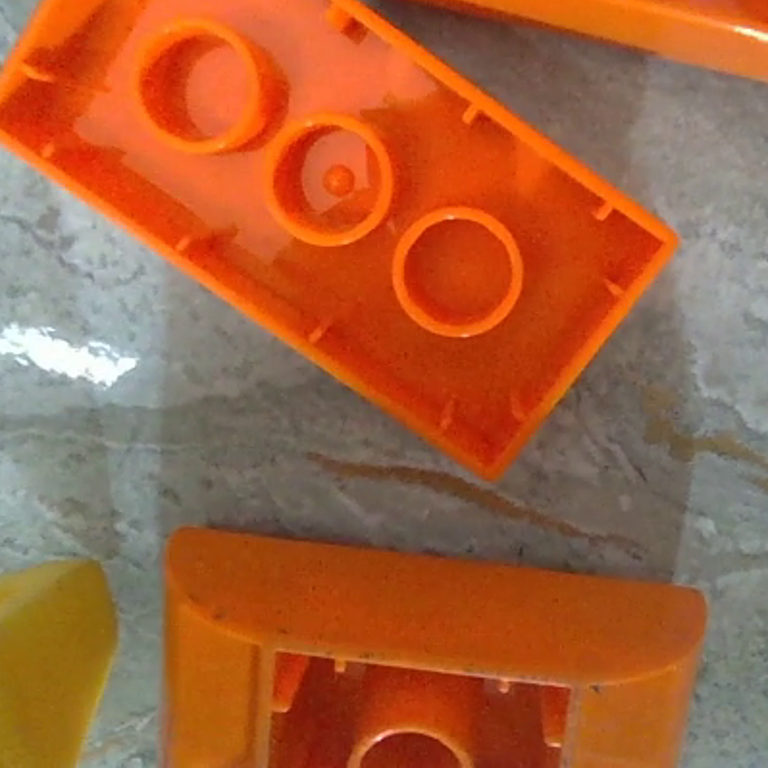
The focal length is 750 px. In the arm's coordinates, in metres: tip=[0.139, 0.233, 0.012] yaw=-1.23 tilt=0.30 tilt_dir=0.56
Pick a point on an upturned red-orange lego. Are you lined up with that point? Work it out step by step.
Upturned red-orange lego: pixel (430, 616)
Where the gripper would land: (469, 591)
Offset right in the image ≈ -0.003 m
Offset up in the image ≈ 0.004 m
Image right, in the arm's axes = (cos(yaw), sin(yaw)) = (cos(-1.23), sin(-1.23)) = (0.334, -0.942)
Image up, in the arm's axes = (-sin(yaw), cos(yaw)) = (0.942, 0.334)
Move = offset right × image right + offset up × image up = -0.003 × (0.334, -0.942) + 0.004 × (0.942, 0.334) = (0.003, 0.004) m
Goal = tip + move = (0.139, 0.233) + (0.003, 0.004) = (0.142, 0.237) m
Distance to move = √(0.003² + 0.004²) = 0.005 m
Lined up (within 0.02 m)? 0.005 < 0.02, so yes
